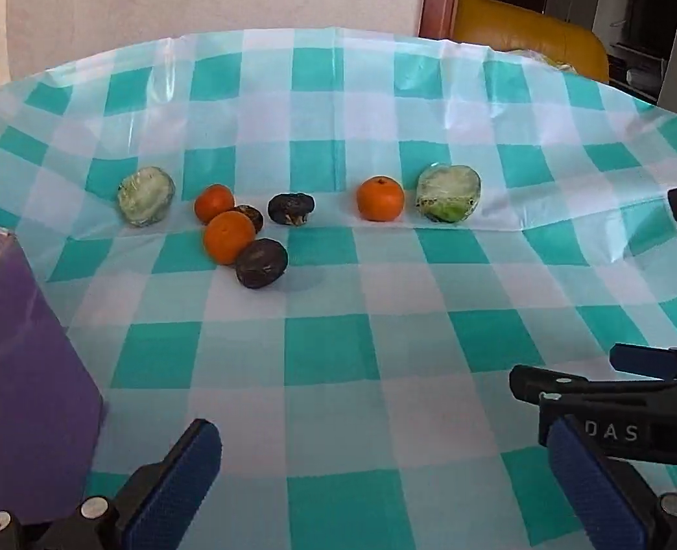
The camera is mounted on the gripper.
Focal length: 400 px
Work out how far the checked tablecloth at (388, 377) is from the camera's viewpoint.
around 0.230 meters
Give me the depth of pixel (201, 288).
around 0.291 meters
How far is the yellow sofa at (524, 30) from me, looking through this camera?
around 1.121 meters
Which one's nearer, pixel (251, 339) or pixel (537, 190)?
pixel (251, 339)
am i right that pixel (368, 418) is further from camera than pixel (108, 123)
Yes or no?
no
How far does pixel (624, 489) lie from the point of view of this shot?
around 0.059 meters
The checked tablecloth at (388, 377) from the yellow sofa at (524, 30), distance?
around 1.435 meters
